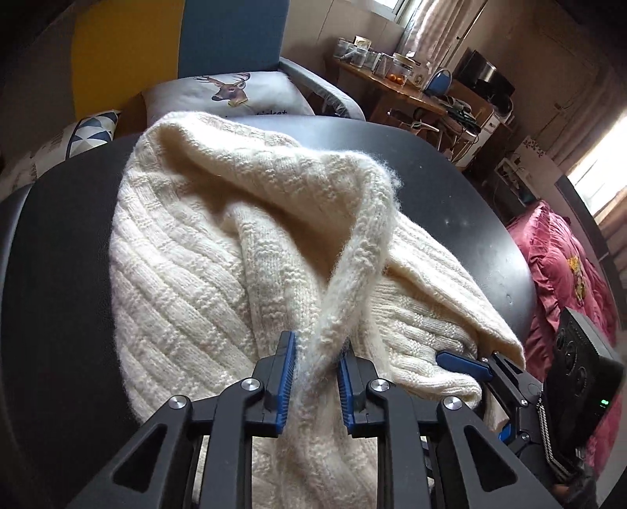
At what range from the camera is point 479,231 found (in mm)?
375

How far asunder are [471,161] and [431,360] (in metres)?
2.498

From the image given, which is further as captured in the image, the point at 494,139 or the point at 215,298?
the point at 494,139

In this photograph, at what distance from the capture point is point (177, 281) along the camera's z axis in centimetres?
13.4

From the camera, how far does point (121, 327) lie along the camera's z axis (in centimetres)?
11.6

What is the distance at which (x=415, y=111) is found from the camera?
1.025 metres

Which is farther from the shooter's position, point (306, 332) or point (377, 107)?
point (377, 107)

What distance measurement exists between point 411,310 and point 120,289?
0.749ft

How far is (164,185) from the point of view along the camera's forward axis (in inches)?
7.41

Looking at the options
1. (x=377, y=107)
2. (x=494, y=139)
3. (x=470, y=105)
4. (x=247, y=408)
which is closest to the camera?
(x=247, y=408)

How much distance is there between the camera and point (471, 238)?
0.351 m

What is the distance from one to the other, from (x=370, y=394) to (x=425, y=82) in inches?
66.27

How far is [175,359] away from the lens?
118 millimetres

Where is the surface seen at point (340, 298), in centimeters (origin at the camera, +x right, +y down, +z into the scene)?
(1.3, 1.1, 11.4)

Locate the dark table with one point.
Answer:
(59,274)

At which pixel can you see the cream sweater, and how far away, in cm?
(220, 251), 15.7 cm

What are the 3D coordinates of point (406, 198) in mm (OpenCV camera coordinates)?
(144, -116, 336)

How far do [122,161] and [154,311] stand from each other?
0.837ft

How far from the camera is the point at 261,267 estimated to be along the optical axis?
147mm
